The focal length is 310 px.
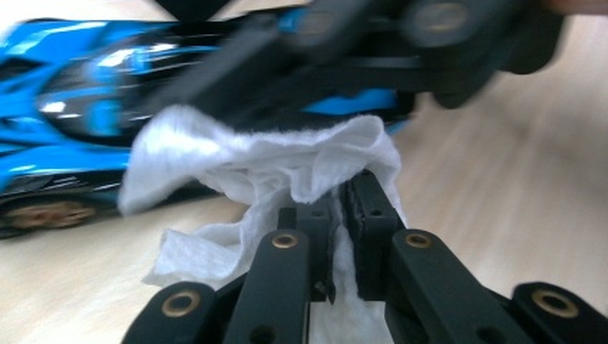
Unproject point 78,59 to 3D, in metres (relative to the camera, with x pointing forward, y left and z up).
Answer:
(0.098, 0.072, 0.036)

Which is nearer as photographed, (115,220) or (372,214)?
(372,214)

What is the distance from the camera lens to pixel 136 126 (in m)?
0.088

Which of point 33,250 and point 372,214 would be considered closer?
point 372,214

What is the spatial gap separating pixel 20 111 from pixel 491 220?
16.7 centimetres

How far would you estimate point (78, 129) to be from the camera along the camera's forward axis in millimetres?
88

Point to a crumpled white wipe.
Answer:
(266,154)

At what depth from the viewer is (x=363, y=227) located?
0.071 meters

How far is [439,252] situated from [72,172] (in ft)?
0.305

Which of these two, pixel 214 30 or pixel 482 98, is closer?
pixel 214 30

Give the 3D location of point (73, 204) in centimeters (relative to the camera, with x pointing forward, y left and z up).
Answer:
(8.8, 6.6, -0.9)

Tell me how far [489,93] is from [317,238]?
14.0 cm

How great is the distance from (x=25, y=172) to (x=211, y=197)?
0.162ft

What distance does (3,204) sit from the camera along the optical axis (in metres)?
0.079

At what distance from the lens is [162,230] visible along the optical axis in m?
0.099

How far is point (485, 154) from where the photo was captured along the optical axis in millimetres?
142

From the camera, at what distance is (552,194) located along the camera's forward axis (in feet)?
0.455

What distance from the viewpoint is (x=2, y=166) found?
0.081 m
